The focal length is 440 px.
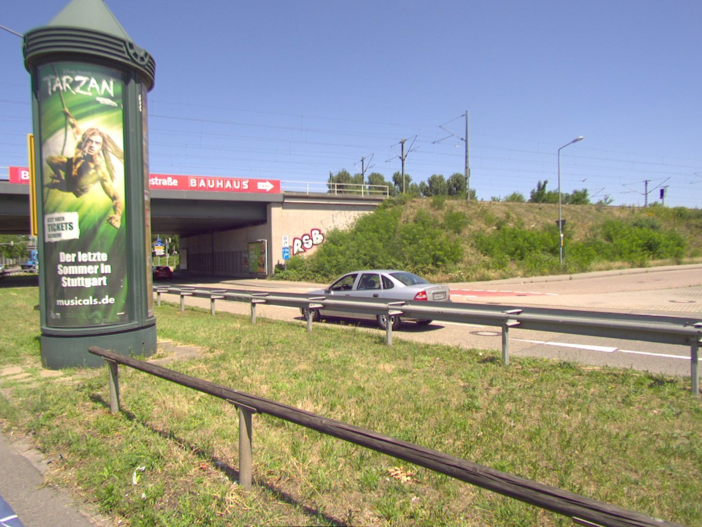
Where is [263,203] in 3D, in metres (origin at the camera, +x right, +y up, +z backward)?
(-6.92, 4.58, -33.96)

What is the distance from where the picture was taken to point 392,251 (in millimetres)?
30237

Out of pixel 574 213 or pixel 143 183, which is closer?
pixel 143 183

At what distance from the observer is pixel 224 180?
32.6 meters

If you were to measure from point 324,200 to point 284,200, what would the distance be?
354cm

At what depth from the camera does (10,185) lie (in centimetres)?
2633

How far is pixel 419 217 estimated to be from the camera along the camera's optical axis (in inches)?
1373

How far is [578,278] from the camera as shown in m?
28.2

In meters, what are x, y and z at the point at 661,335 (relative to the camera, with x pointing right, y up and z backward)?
(3.62, -0.81, -5.40)

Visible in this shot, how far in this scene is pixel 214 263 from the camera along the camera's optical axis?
4650 centimetres

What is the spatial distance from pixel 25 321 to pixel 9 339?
380 cm

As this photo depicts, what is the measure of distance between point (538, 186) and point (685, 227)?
16.7m

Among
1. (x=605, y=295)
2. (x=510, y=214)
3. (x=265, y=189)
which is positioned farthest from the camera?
(x=510, y=214)

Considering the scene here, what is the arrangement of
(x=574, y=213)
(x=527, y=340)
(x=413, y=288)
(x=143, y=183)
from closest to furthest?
(x=143, y=183) → (x=527, y=340) → (x=413, y=288) → (x=574, y=213)

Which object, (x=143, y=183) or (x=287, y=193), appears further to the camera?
(x=287, y=193)

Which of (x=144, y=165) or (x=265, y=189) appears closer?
(x=144, y=165)

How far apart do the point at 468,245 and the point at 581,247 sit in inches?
354

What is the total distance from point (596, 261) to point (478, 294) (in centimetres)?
2815

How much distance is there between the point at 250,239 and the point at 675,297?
97.1ft

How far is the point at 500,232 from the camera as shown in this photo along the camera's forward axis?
38537 millimetres

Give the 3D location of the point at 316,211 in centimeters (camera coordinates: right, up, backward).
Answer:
(-290, 417, -3634)

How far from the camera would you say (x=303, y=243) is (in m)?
35.8

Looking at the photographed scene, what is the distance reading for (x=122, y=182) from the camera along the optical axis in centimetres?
579
